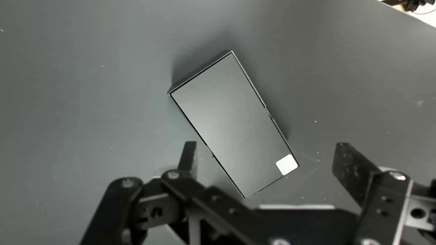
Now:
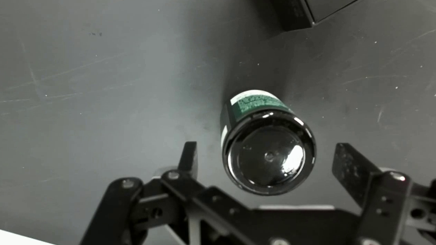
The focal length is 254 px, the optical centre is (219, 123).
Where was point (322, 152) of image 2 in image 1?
hidden
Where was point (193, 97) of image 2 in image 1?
hidden
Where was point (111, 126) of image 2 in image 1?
hidden
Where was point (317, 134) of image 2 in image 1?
hidden
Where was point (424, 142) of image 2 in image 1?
hidden
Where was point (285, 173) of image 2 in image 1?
out of view
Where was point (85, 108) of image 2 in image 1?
hidden
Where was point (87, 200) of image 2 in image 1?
out of view
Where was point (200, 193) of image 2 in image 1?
on the gripper
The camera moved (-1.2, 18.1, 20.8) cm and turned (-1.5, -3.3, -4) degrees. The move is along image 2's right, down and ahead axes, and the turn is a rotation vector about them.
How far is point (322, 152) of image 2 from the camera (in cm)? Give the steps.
Same point in image 1: hidden, so can't triangulate
Depth ≈ 29.8 cm
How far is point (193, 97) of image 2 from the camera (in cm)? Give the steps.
Same point in image 1: hidden, so can't triangulate
Depth ≈ 27.2 cm
